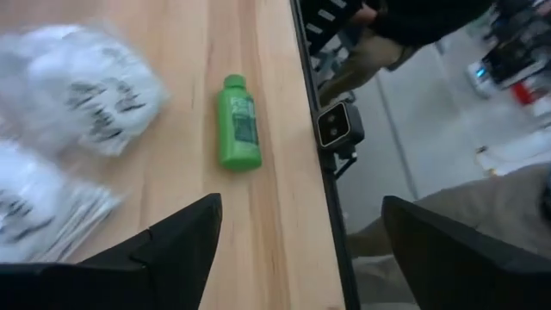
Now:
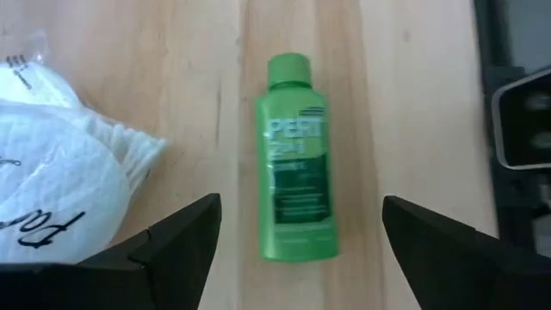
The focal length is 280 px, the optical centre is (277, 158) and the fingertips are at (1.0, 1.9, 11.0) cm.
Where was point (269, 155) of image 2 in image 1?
[231, 111]
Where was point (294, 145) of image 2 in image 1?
[243, 109]
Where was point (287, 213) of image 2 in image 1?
[241, 136]
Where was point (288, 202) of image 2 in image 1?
[241, 132]
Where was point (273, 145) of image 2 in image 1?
[234, 107]
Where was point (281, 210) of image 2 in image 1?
[237, 135]
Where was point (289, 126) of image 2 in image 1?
[241, 101]
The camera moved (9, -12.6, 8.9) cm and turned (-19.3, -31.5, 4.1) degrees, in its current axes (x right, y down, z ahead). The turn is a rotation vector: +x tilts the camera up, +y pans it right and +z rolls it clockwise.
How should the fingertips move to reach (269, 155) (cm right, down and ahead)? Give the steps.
Match in image 1: (231, 111)
Lens distortion: small
Without the rotation = (231, 111) rotated by (19.3, 31.5, -4.1) degrees = (389, -8)
Shift in y = -8 − 155 = -163 px
Pixels from centre = -8 − 158 = -166 px
Depth = (focal length × move down − pixels from centre × move ahead) ÷ shift = (280 × (-12.6) − (-166) × 8.9) ÷ (-163) = (-3528 − (-1477.4)) ÷ (-163) = -2050.6 ÷ (-163) = 12.6 cm
Right of the camera = (x − centre x) × depth ÷ focal length = (269 − 277) × 12.6 ÷ 280 = -0.4 cm
Down from the camera = (y − centre y) × depth ÷ focal length = (155 − 158) × 12.6 ÷ 280 = -0.1 cm
From the fingertips = (right, down, depth) − fingertips = (-0.4, -0.1, 12.6) − (1.0, 1.9, 11.0) = (-1.4, -2.0, 1.6) cm
Is that point where the fingertips would close? no
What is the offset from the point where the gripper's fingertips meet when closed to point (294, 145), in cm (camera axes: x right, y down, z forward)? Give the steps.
Match in image 1: (243, 109)
Lens distortion: small
Without the rotation = (243, 109) rotated by (19.3, 31.5, -4.1) degrees = (405, -15)
Shift in y = -15 − 145 = -160 px
Pixels from centre = -15 − 158 = -173 px
Depth = (focal length × move down − pixels from centre × move ahead) ÷ shift = (280 × (-12.6) − (-173) × 8.9) ÷ (-160) = (-3528 − (-1539.7)) ÷ (-160) = -1988.3 ÷ (-160) = 12.4 cm
Right of the camera = (x − centre x) × depth ÷ focal length = (294 − 277) × 12.4 ÷ 280 = 0.8 cm
Down from the camera = (y − centre y) × depth ÷ focal length = (145 − 158) × 12.4 ÷ 280 = -0.6 cm
From the fingertips = (right, down, depth) − fingertips = (0.8, -0.6, 12.4) − (1.0, 1.9, 11.0) = (-0.2, -2.5, 1.4) cm
Is that point where the fingertips would close? no
